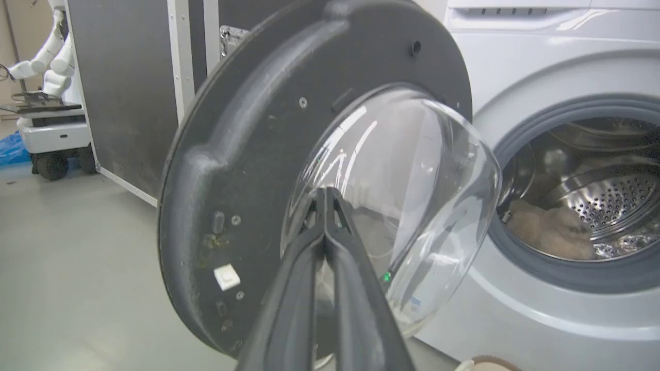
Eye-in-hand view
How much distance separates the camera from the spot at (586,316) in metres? I'd say 0.429 m.
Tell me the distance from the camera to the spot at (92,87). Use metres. Roughly 1.004 m.
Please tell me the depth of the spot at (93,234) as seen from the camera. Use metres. Close to 1.040 m.
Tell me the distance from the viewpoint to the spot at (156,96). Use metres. I'd estimate 0.749 m.
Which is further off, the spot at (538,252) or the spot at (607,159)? the spot at (607,159)
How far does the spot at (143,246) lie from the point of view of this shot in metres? It's about 0.987 m away.
